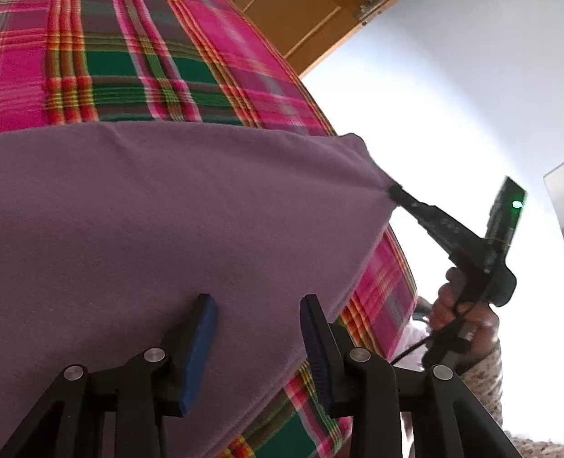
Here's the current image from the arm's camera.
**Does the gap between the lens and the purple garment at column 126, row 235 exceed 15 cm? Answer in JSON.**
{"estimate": false}

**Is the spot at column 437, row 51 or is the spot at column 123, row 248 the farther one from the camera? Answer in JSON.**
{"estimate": "spot at column 437, row 51"}

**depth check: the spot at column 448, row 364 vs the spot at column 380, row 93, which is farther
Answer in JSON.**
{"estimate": "spot at column 380, row 93"}

